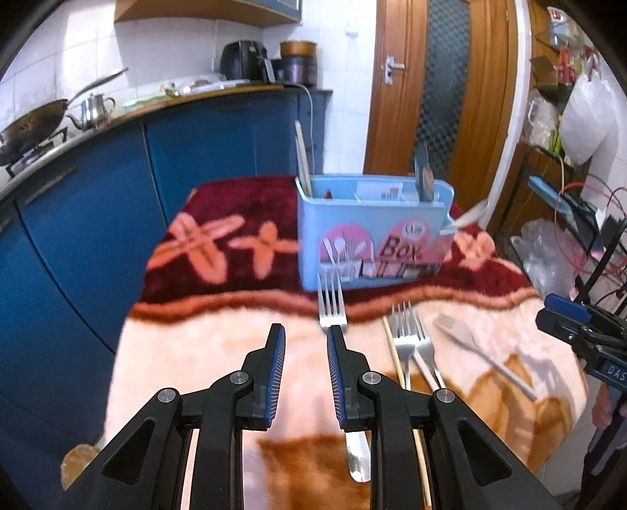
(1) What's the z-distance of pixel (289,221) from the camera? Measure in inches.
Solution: Depth: 14.4 in.
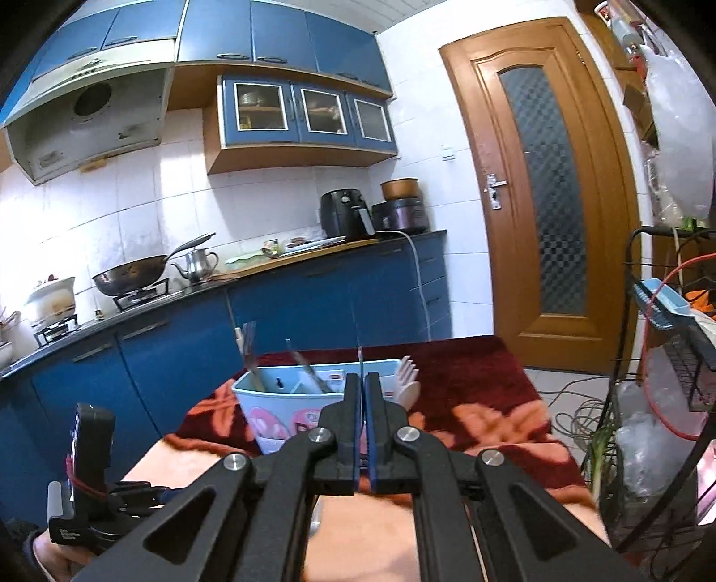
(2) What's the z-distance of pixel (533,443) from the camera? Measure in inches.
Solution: Depth: 9.3 in.
